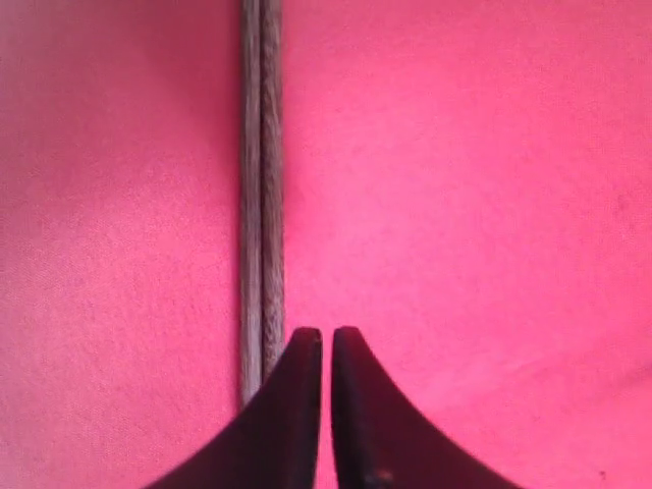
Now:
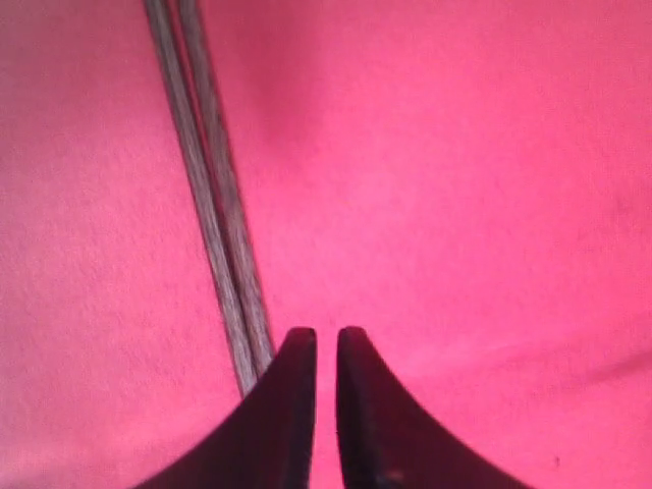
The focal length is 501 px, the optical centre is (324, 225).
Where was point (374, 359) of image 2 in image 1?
on the gripper
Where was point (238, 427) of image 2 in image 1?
on the gripper
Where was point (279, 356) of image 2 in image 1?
on the gripper
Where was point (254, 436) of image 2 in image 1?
on the gripper
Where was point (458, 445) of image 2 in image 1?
on the gripper
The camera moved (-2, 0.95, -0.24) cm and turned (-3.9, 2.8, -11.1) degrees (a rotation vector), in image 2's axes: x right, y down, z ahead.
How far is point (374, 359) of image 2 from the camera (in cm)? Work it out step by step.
Match in image 1: it moves with the camera, so can't triangulate
Estimated depth ~ 10.1 cm
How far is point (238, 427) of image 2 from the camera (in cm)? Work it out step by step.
Match in image 1: it moves with the camera, so can't triangulate
Estimated depth ~ 7.8 cm
